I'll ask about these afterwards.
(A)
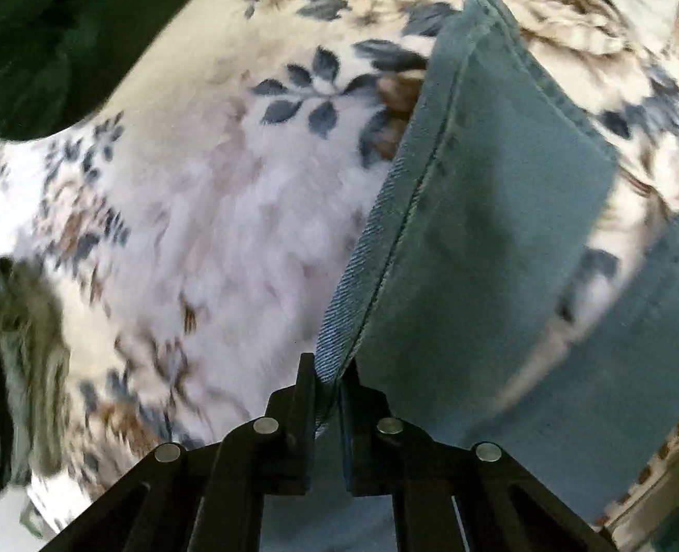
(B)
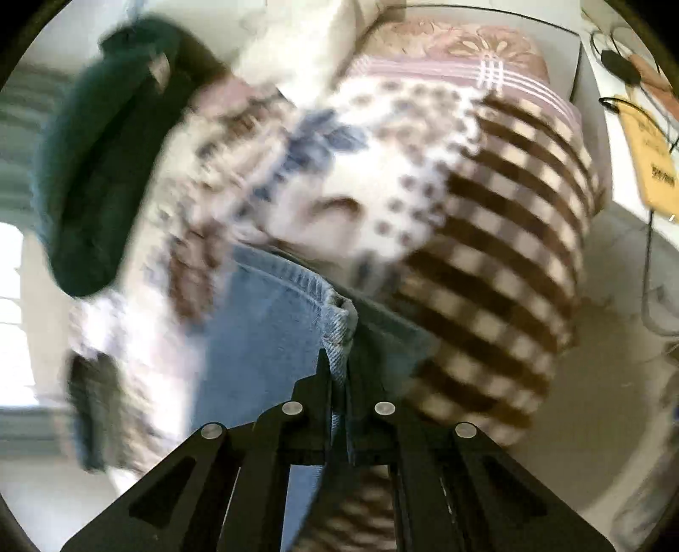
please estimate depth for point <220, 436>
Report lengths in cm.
5.7

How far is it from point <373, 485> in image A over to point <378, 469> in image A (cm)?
0.4

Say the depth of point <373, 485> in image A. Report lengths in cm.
5.6

